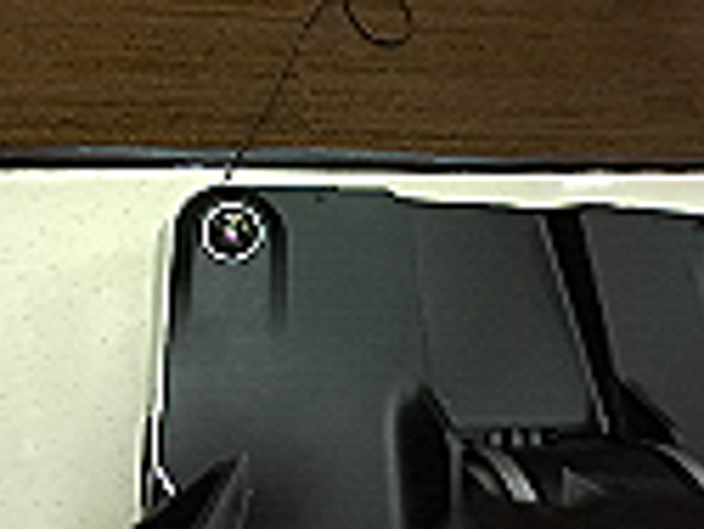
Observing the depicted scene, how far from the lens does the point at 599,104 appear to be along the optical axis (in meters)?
0.955

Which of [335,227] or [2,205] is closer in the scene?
[335,227]

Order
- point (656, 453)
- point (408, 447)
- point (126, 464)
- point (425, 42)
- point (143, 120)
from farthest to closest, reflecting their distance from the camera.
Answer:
point (425, 42) > point (143, 120) > point (126, 464) > point (408, 447) > point (656, 453)

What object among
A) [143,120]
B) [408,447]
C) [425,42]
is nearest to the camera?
[408,447]

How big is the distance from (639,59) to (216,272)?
966 millimetres

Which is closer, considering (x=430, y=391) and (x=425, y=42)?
(x=430, y=391)

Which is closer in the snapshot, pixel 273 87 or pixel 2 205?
pixel 2 205

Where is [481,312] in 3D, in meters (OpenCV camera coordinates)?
(0.127, 0.047, 0.513)

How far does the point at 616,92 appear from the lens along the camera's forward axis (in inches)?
38.34

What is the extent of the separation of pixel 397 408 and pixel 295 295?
0.128 m

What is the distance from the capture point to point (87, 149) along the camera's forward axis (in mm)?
685

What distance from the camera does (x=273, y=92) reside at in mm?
776

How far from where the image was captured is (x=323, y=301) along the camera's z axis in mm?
449

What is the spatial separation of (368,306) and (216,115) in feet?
1.448

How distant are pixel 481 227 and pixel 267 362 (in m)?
0.268

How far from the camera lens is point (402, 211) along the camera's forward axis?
0.496 meters

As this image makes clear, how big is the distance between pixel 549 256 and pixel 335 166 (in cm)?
35.2

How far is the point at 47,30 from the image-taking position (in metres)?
0.703

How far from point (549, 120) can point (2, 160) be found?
85.6 centimetres

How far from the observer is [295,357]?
43.0cm

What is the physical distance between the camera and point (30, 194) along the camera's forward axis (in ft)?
2.147

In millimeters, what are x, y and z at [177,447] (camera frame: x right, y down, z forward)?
(-135, 142, 388)

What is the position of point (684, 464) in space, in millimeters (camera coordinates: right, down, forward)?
(227, 137, 364)
